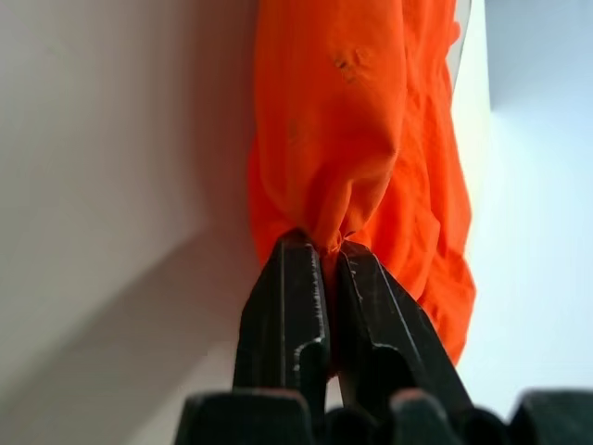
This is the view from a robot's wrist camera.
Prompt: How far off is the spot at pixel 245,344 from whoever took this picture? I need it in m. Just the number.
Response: 0.061

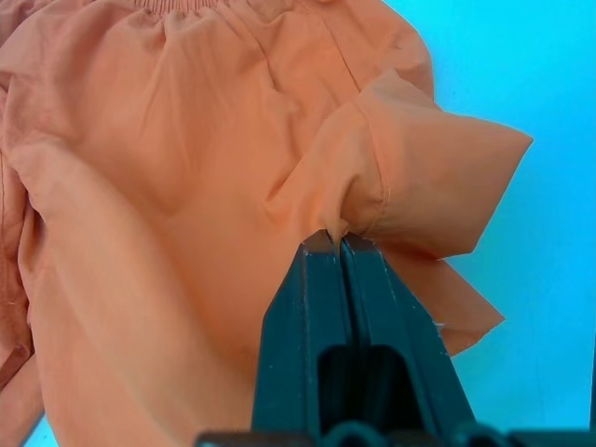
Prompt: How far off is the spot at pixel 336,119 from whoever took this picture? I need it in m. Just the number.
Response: 0.113

